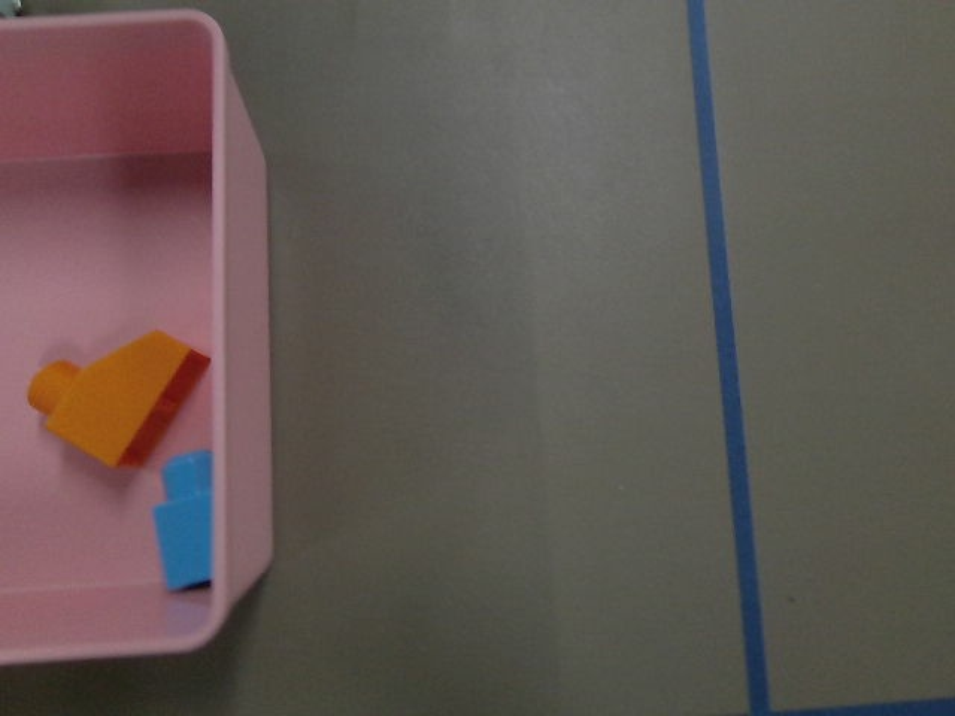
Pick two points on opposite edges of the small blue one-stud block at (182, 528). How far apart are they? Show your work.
Actual size ≈ 5.8 cm
Endpoints: (182, 455), (182, 588)
Size in pixels = 588 - 455 = 133 px
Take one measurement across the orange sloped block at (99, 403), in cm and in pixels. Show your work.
Actual size ≈ 5.6 cm
Endpoints: (73, 444), (143, 336)
Size in pixels = √((143 - 73)² + (444 - 336)²) = 129 px
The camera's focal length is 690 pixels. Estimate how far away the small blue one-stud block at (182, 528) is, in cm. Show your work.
Distance = focal length × actual size / size in pixels = 690 × 5.8 / 133 = 30.1 cm
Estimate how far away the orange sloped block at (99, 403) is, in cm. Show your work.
Distance = focal length × actual size / size in pixels = 690 × 5.6 / 129 = 30.0 cm
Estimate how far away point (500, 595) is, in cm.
33.7
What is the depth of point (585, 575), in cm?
34.0
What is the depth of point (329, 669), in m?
0.329
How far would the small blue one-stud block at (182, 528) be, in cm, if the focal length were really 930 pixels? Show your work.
Distance = focal length × actual size / size in pixels = 930 × 5.8 / 133 = 40.6 cm
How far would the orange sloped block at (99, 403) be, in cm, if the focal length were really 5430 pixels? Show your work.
Distance = focal length × actual size / size in pixels = 5430 × 5.6 / 129 = 235.7 cm
